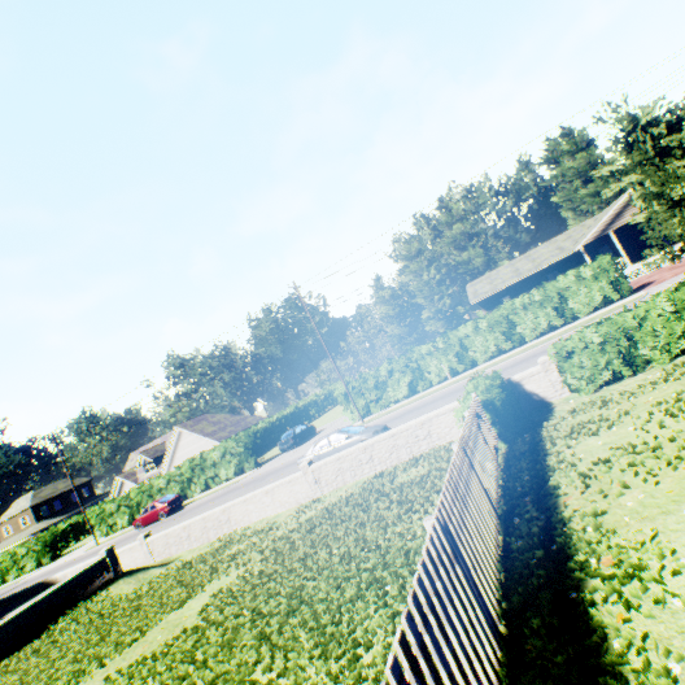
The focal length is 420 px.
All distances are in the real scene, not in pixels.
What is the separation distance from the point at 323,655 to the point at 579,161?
85871mm

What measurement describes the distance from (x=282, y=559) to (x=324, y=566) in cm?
245

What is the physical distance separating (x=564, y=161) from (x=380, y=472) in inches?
3277

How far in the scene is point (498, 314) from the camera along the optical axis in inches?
1134

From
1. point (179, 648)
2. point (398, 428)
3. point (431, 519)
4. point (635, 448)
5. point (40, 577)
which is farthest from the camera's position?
point (40, 577)

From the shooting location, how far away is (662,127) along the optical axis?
10.2 m

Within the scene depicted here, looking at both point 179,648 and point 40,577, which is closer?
point 179,648

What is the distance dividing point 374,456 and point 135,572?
11326 mm

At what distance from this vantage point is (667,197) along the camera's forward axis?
10863 millimetres

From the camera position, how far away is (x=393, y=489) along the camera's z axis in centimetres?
1094

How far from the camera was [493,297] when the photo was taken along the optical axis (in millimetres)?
42171

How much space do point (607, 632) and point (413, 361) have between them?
2838cm

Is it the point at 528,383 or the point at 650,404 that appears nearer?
the point at 650,404

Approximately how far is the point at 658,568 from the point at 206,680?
5680 millimetres

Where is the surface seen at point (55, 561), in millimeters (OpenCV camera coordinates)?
(-32621, 24777, 50577)

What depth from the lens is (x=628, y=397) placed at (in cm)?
889

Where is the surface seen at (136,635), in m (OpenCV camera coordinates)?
(-4.38, 6.25, 9.53)

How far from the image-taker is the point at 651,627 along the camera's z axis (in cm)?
318

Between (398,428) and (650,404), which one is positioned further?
(398,428)

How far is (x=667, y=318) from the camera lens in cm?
1138

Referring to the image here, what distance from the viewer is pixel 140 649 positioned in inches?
335

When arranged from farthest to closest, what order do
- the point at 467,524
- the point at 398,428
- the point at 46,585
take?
the point at 46,585
the point at 398,428
the point at 467,524

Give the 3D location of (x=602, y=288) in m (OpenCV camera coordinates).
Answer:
(16.95, -3.52, 26.06)
